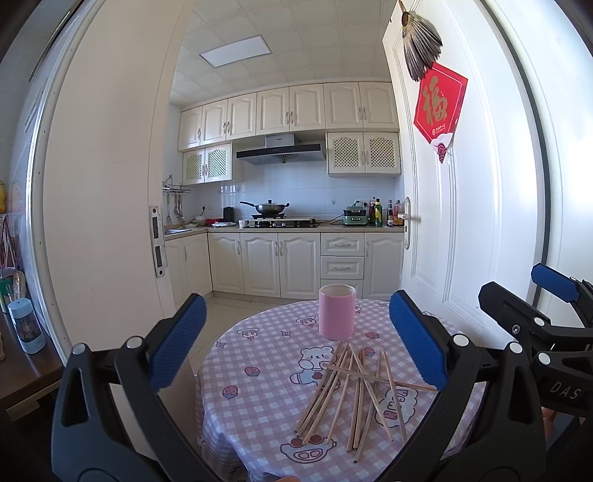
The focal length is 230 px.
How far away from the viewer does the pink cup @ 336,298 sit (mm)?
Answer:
446 mm
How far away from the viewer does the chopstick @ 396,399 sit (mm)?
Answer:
251 mm
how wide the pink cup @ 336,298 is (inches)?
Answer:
3.0 in
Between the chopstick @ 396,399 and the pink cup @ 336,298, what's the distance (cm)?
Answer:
23.8 cm
